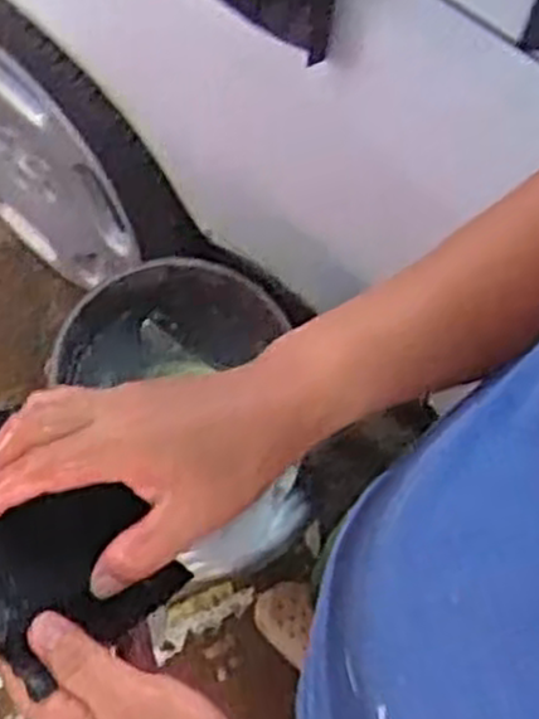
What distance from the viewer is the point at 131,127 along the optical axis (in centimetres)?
111.3

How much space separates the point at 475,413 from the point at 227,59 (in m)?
0.693

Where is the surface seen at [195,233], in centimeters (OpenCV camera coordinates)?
(-8.7, -14.9, 115.9)

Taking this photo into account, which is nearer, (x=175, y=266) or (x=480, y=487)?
(x=480, y=487)

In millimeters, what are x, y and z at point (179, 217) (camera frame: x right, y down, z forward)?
(-106, -167, 1151)

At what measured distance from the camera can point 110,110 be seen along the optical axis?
3.644 ft

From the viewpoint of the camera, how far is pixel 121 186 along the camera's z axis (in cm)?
112.0

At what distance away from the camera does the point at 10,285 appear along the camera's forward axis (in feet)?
5.167

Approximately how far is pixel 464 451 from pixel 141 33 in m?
0.755

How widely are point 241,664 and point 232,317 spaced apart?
651mm

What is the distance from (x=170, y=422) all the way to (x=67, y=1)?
2.459ft

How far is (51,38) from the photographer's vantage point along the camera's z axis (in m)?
1.079

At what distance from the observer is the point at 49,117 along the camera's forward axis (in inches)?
46.96

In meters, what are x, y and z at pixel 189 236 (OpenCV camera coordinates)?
(-0.095, -0.146, 1.158)

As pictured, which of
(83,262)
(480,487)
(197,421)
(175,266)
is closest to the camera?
(480,487)

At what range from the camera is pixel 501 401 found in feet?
1.426

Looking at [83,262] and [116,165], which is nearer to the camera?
[116,165]

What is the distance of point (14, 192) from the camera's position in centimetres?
143.8

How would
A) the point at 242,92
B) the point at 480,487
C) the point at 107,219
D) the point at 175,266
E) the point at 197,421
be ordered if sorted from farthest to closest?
1. the point at 107,219
2. the point at 242,92
3. the point at 175,266
4. the point at 197,421
5. the point at 480,487

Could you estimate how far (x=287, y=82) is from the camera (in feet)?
3.362

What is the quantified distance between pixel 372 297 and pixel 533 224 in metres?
0.088

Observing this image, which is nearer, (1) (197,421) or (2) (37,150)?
(1) (197,421)

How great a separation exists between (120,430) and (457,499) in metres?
0.153
